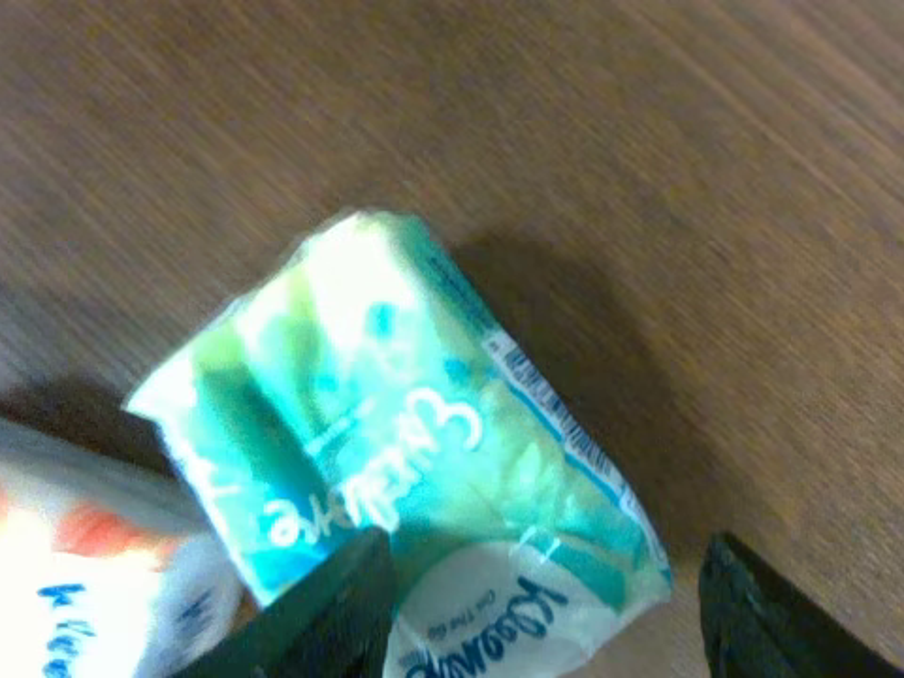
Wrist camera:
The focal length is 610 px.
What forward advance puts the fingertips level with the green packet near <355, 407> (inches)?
0.2in
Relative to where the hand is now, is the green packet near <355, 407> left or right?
left
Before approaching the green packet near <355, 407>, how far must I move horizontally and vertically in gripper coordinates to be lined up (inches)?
left: 1.1in, up: 1.0in
